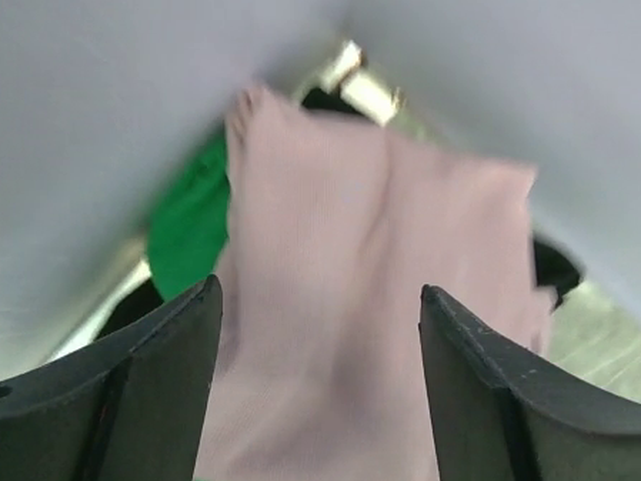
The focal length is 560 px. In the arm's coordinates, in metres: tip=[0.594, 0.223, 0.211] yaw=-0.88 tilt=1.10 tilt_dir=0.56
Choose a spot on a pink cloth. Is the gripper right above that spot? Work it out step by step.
Pink cloth: at (351, 214)
Spot straight below the gripper: (269, 313)
Offset right in the image ≈ 0.039 m
Offset up in the image ≈ 0.050 m
Image right, in the arm's axes = (cos(yaw), sin(yaw)) = (cos(-0.88), sin(-0.88)) = (0.637, -0.771)
Image up, in the arm's axes = (-sin(yaw), cos(yaw)) = (0.771, 0.637)
Move = offset right × image right + offset up × image up = 0.039 × (0.637, -0.771) + 0.050 × (0.771, 0.637) = (0.063, 0.002) m
Target = tip + move = (0.594, 0.223) + (0.063, 0.002) = (0.657, 0.225) m
Length of the move = √(0.063² + 0.002²) = 0.063 m
Lined up (within 0.02 m)? 0.063 ≥ 0.02, so no
